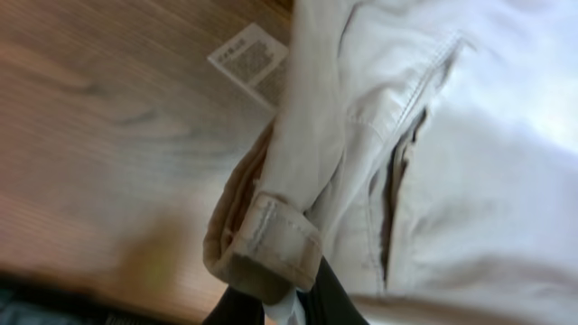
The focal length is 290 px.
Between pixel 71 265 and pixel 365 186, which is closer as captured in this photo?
pixel 365 186

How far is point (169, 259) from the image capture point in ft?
0.847

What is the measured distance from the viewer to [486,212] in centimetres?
22.1

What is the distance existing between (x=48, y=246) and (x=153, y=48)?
7.64 inches

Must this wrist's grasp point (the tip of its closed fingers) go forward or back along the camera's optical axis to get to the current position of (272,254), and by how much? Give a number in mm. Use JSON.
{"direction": "back", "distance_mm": 23}

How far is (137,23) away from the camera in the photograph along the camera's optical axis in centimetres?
17.2

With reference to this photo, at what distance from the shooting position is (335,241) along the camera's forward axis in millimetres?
198

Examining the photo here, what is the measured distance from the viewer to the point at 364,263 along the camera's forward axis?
0.203 metres

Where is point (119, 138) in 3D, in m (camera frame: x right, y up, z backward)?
(-0.119, 0.017, -0.204)

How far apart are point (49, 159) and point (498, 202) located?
13.12 inches

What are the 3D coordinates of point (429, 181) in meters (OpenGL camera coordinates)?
(0.101, -0.014, -0.212)

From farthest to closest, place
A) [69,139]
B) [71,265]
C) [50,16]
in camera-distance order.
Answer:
[71,265]
[69,139]
[50,16]

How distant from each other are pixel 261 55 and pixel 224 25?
28 millimetres

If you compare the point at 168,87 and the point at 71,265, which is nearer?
the point at 168,87

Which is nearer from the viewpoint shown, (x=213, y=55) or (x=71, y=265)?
(x=213, y=55)

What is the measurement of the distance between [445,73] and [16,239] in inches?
13.84

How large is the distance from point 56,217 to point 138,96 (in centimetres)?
12.8

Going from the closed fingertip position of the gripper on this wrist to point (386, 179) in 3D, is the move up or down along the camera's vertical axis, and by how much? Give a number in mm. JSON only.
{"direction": "up", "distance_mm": 22}

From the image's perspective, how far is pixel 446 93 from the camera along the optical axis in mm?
199

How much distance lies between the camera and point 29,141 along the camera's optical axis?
0.658ft

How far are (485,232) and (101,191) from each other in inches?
11.60

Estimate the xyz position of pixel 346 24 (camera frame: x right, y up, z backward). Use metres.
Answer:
(0.033, 0.080, -0.170)

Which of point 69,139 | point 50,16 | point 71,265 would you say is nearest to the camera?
point 50,16

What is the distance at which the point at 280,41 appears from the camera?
18.2 cm

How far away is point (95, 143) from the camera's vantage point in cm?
20.5

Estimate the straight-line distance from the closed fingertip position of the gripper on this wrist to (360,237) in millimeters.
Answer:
120

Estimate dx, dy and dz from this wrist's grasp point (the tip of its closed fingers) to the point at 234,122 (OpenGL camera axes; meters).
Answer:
(-0.038, 0.062, -0.109)
